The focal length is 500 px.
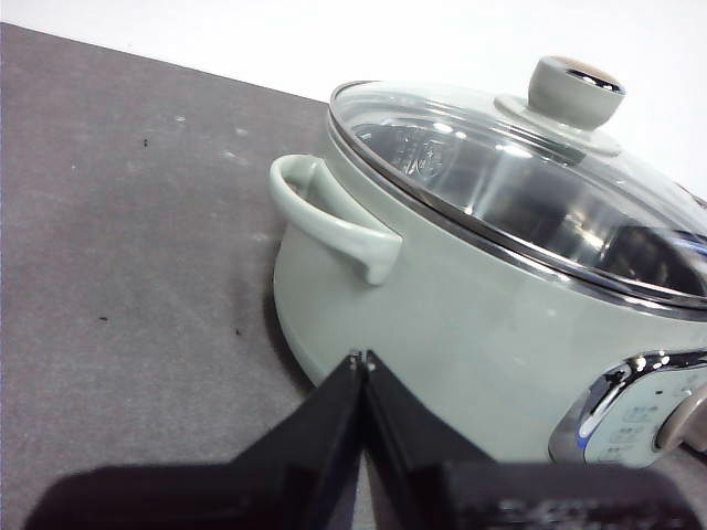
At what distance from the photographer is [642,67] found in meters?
0.819

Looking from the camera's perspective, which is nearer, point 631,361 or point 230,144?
point 631,361

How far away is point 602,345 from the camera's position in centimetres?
19.1

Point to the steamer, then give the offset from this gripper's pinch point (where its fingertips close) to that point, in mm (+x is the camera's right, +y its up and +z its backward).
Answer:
[464, 321], offset (40, 5, -64)

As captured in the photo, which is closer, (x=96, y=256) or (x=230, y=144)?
(x=96, y=256)

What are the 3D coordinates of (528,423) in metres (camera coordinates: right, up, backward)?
(0.070, -0.066, -0.210)

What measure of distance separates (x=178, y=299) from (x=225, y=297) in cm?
3.0

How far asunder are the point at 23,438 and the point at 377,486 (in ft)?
0.620

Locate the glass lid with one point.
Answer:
(498, 176)

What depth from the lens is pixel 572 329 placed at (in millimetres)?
188

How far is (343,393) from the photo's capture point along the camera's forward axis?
104 millimetres

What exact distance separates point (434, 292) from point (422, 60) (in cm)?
65.3

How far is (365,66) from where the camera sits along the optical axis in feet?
2.477

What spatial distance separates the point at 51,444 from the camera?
0.218 meters

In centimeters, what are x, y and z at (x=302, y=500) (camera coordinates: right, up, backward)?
(-0.8, -3.0, -6.4)

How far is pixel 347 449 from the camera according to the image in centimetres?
10.1

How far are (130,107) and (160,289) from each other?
0.297 m

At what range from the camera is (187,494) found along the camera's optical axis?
53mm

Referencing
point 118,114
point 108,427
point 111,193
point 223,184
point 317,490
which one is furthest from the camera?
point 118,114
